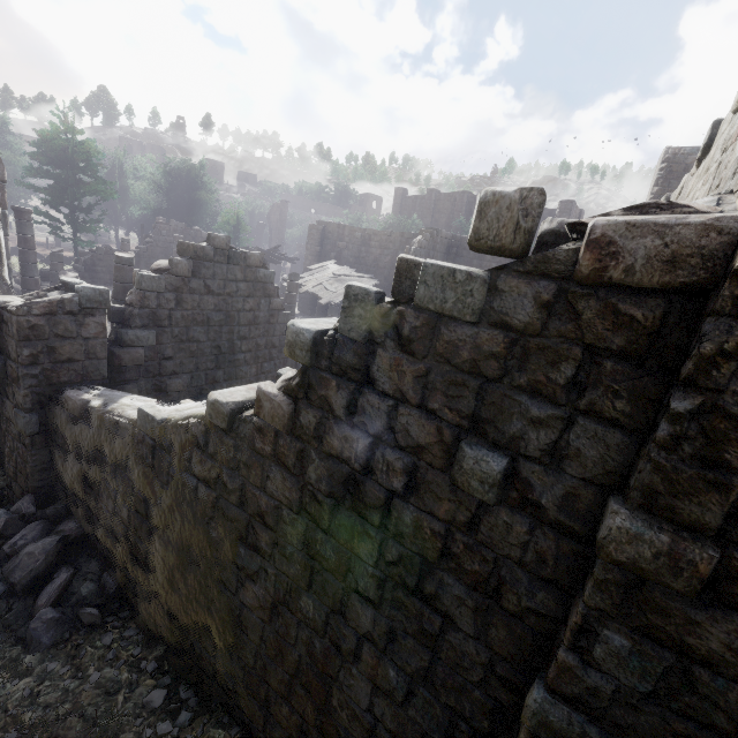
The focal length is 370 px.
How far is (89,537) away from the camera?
6.48 metres

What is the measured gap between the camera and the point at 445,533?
9.88 ft

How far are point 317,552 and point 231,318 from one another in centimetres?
789

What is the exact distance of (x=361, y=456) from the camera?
3.37 metres

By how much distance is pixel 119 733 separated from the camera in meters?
4.73

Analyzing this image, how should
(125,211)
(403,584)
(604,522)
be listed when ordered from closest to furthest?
(604,522) → (403,584) → (125,211)

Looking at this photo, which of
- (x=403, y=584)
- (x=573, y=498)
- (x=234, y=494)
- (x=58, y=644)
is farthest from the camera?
(x=58, y=644)

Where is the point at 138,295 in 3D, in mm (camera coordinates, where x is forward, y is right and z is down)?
(8125, -5065, -1612)

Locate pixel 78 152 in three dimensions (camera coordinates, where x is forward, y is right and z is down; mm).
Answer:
(28297, -22240, -16580)

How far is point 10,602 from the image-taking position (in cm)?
573

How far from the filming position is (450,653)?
10.3 ft

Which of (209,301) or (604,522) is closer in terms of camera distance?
(604,522)

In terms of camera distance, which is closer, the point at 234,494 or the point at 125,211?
the point at 234,494

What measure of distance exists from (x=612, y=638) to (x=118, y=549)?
6.78 metres

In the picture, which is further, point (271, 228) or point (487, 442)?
point (271, 228)

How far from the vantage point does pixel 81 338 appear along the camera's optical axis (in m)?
6.93

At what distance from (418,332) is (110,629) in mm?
6966

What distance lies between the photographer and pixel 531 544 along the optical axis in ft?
8.69

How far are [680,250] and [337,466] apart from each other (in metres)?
2.97

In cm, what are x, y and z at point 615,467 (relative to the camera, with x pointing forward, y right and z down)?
(230, 153, 61)

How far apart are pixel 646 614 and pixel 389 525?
185cm

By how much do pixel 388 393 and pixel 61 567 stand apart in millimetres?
6857

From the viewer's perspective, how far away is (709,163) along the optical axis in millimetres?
4602
